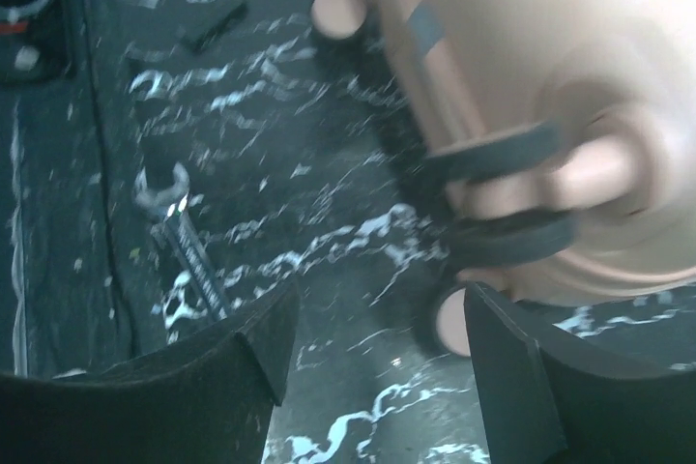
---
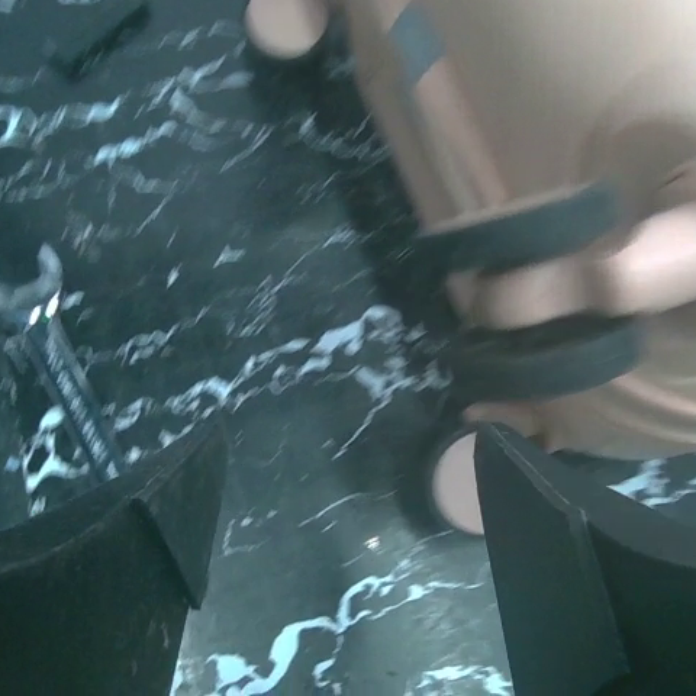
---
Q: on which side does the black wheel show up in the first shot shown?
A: Right.
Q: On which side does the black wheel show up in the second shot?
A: Right.
